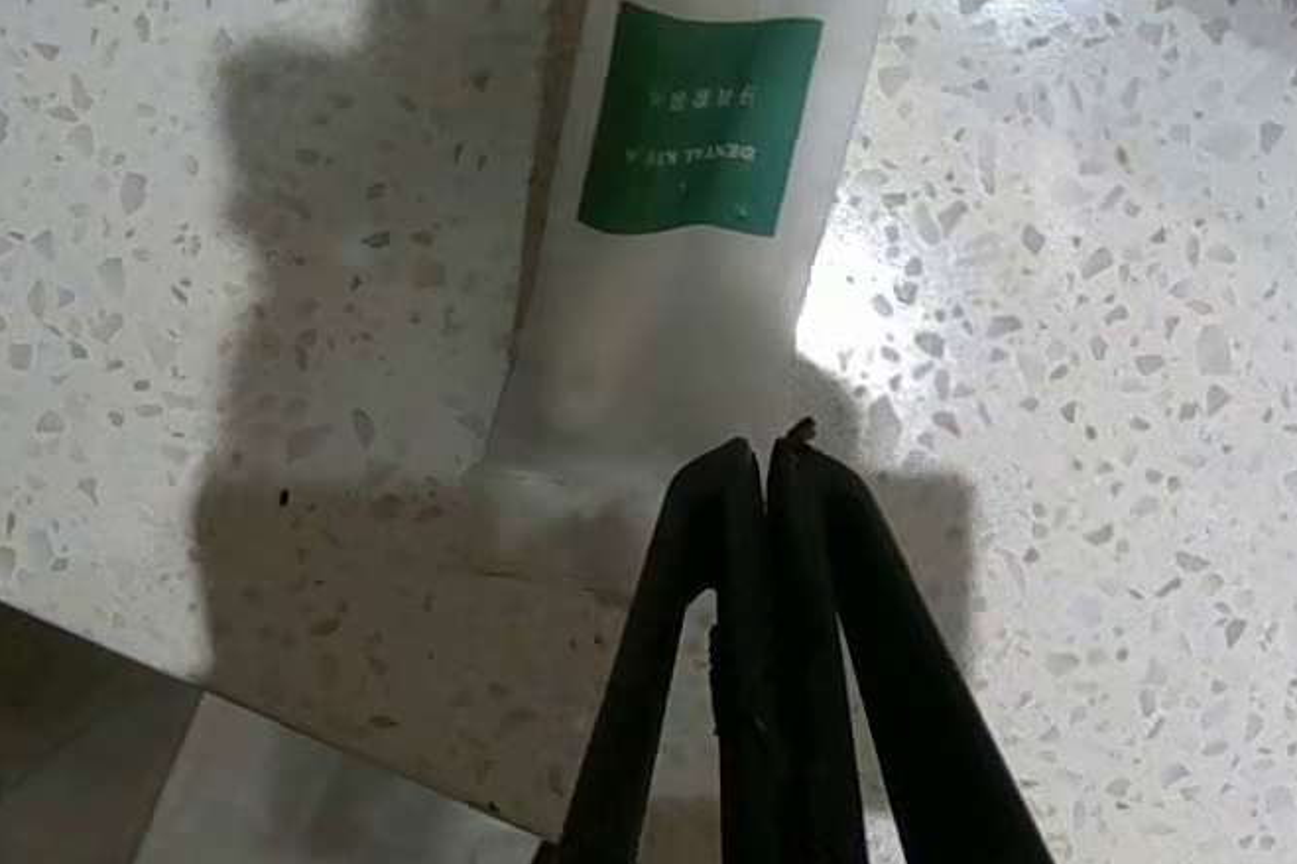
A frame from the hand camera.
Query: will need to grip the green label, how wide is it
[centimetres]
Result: 2.5 cm wide.
